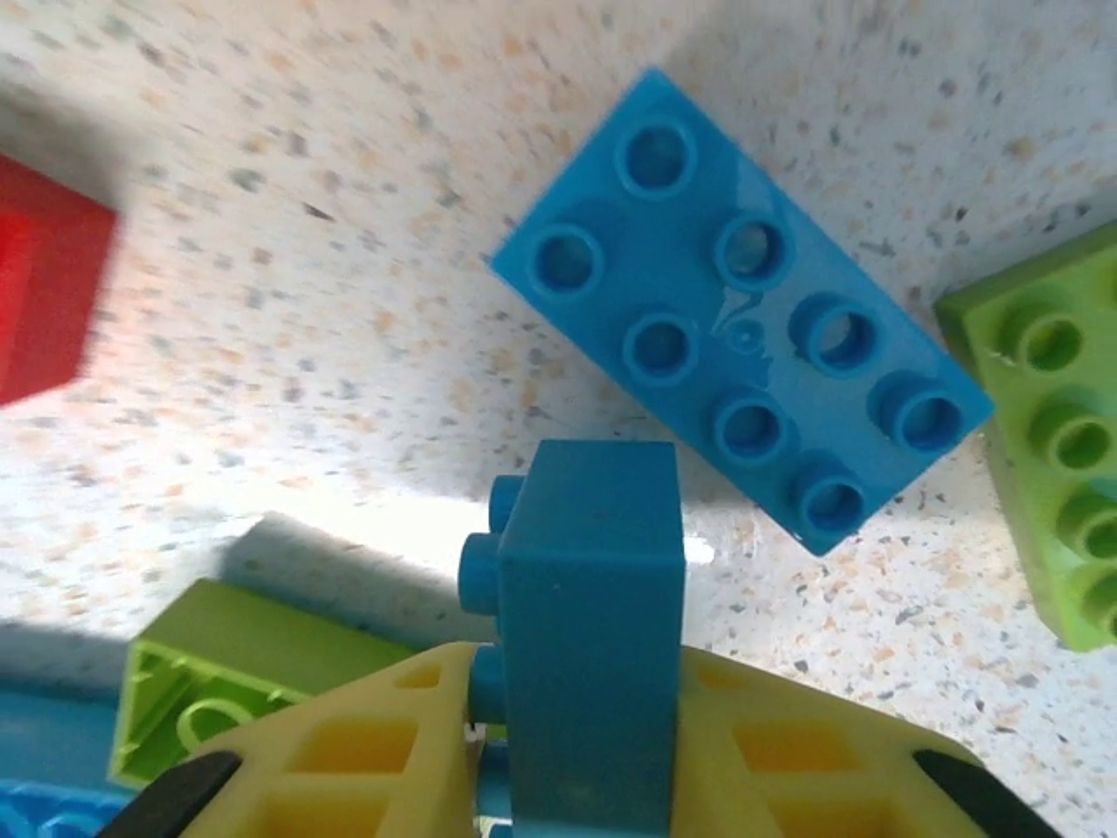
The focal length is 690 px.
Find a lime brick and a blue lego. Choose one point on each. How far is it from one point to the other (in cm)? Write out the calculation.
Lime brick: at (1034, 330), depth ≈ 9.2 cm
Blue lego: at (665, 254), depth ≈ 8.5 cm
Difference across the image ≈ 5.2 cm
Depth difference = 9.2 - 8.5 = 0.7 cm
Straight-line distance = √(difference across the image² + depth difference²) = √(5.2² + 0.7²) = 5.2 cm
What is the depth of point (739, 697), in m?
0.074
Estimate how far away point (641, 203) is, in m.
0.084
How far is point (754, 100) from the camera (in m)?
0.097
